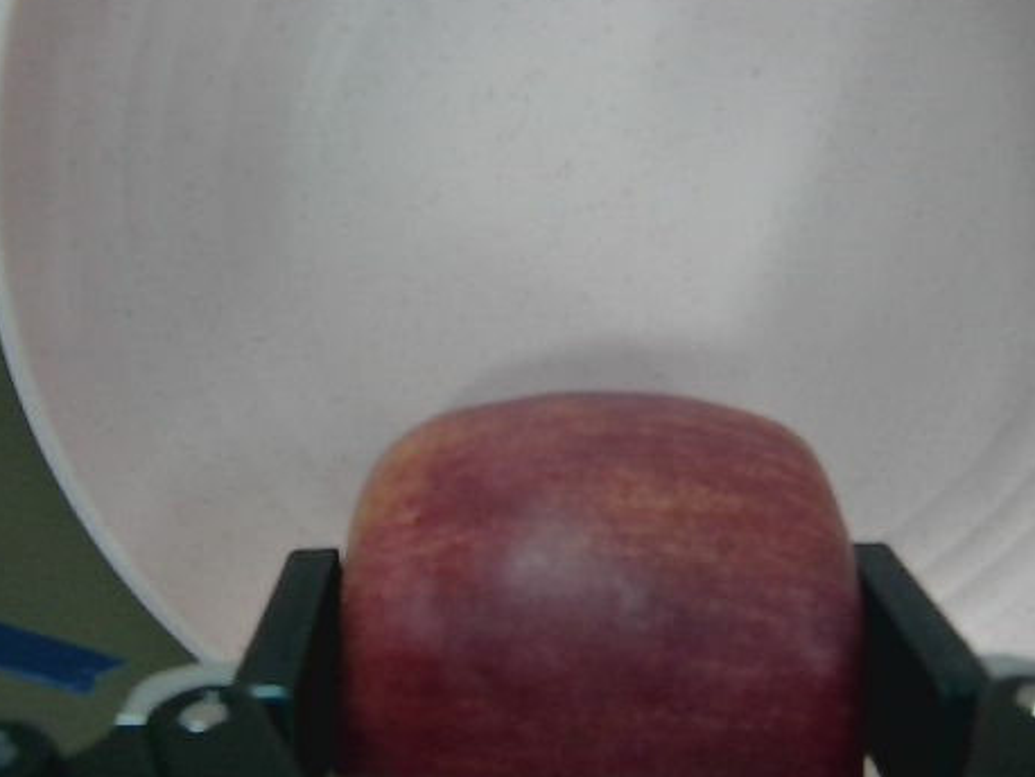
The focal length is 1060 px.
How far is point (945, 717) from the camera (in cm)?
11.0
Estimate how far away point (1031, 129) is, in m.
0.168
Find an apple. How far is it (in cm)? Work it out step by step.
Position in the image: (606, 622)
Endpoints: (344, 640), (859, 640)
Size in pixels = 859 - 344 = 515 px
Actual size ≈ 6.4 cm
Depth = focal length × actual size / size in pixels = 1060 × 6.4 / 515 = 13.2 cm
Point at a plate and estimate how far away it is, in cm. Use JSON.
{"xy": [394, 114], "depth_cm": 16.4}
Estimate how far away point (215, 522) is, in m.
0.168
